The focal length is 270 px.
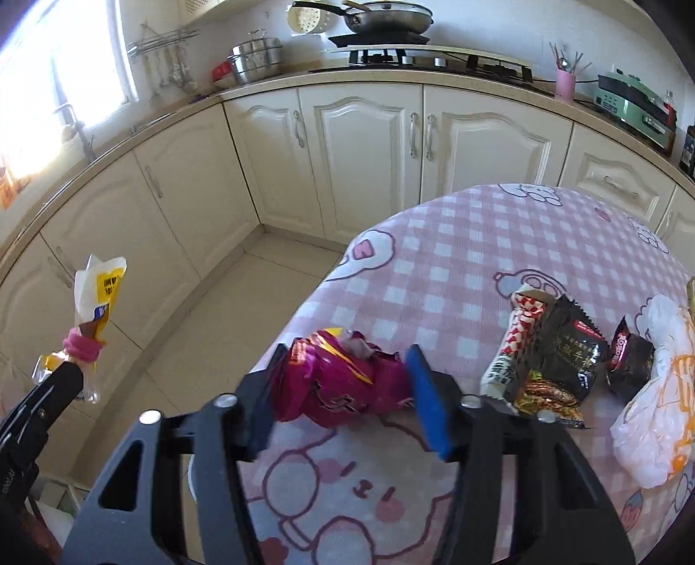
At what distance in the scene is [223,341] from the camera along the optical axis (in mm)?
992

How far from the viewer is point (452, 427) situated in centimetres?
6.7

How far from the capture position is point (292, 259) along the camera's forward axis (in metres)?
1.27

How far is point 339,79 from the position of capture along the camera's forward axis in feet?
2.05

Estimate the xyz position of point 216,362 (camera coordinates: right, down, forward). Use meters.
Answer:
(-0.510, 0.311, 0.930)

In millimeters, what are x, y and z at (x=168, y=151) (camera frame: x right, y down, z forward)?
(-663, -490, 750)

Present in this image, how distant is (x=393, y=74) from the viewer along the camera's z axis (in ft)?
1.81

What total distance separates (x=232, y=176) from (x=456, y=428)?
1274mm

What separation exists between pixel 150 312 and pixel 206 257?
0.37 metres

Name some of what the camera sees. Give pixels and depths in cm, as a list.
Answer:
- magenta wrapper (339, 378): 9.9 cm

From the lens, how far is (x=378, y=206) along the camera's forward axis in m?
0.94

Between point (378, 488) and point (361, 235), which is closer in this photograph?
point (378, 488)

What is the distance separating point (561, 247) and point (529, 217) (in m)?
0.04

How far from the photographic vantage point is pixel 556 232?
0.616ft

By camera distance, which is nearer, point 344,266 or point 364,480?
point 364,480

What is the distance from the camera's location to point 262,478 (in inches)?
3.81

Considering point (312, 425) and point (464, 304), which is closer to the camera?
point (312, 425)

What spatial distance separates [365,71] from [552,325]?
2.507 feet
